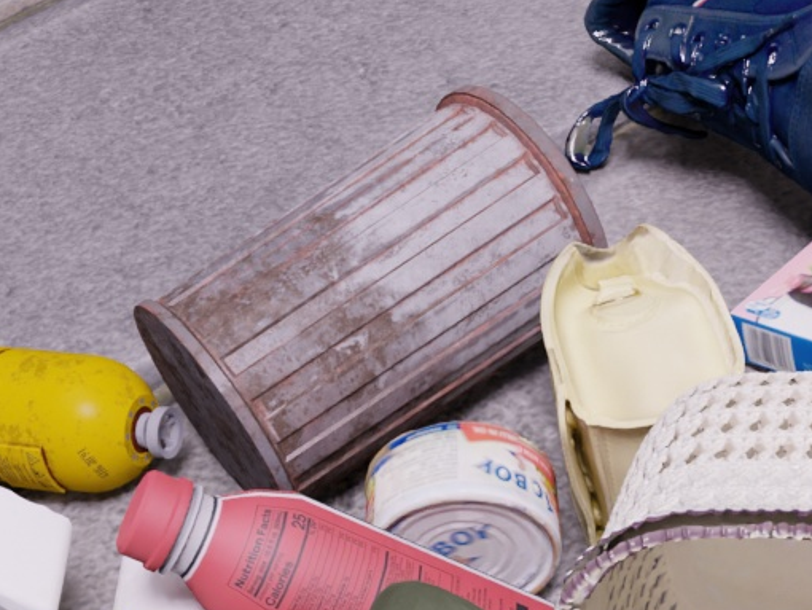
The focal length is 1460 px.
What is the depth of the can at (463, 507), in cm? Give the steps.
Opposite edges: (369, 465), (561, 549)
Real size ≈ 9.1 cm
Size in the image = √((561 - 369)² + (549 - 465)²) = 210 px
Depth = focal length · real size / size in the image = 1460 · 9.1 / 210 = 63.3 cm
